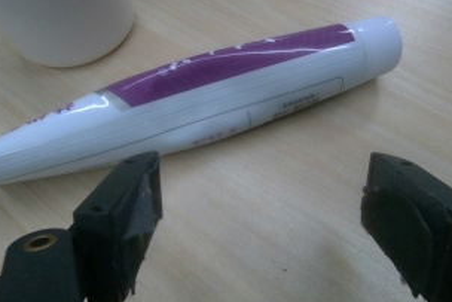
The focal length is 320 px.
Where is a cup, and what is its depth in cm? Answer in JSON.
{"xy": [61, 12], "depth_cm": 14.7}
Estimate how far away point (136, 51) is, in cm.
18.1
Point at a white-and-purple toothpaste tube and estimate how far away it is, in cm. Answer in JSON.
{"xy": [177, 107], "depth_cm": 13.1}
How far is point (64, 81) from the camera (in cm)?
17.3
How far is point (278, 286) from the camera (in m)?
0.118
